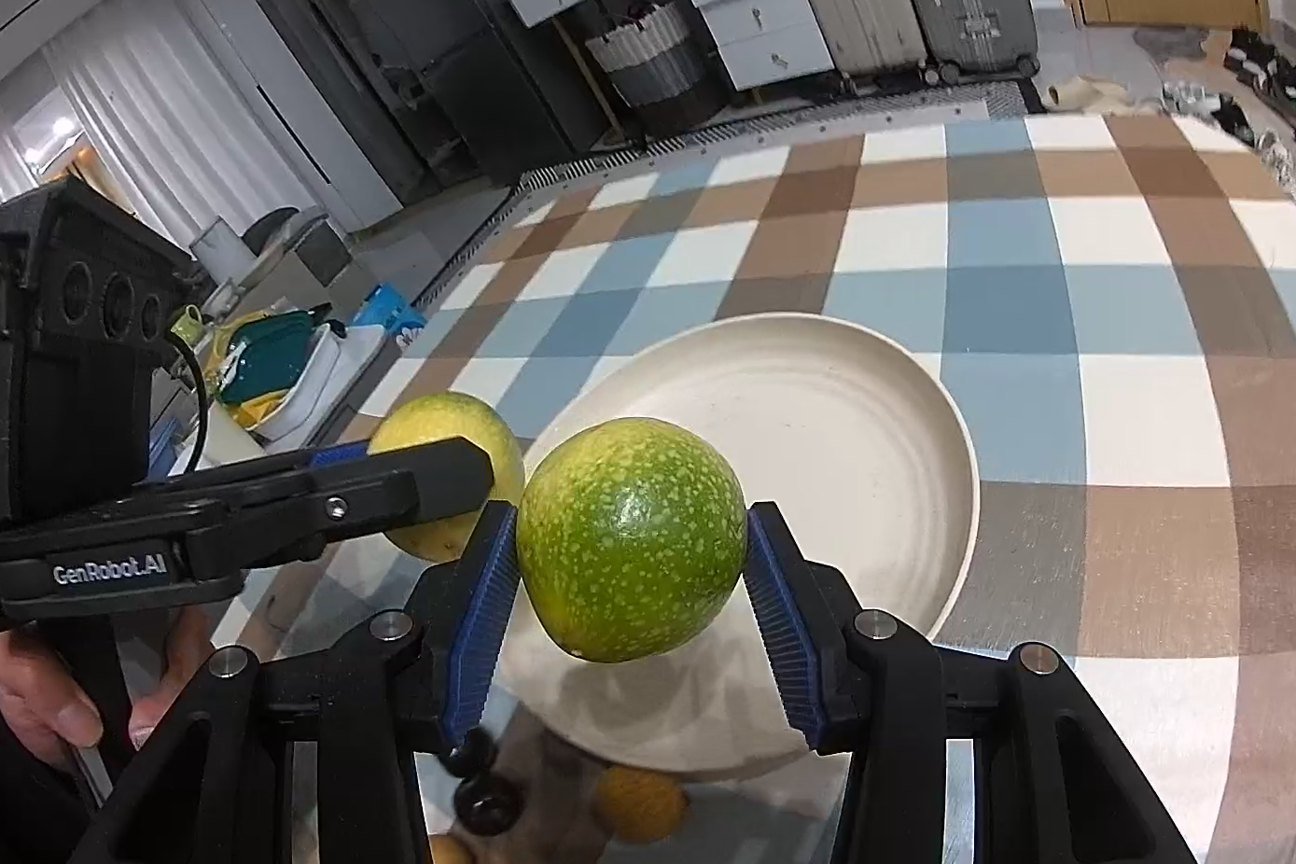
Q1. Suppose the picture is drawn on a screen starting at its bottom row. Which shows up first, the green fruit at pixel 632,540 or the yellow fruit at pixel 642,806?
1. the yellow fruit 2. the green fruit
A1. 1. the yellow fruit

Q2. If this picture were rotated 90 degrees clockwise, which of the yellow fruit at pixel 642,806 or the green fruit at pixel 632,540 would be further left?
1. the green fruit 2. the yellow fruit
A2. 2. the yellow fruit

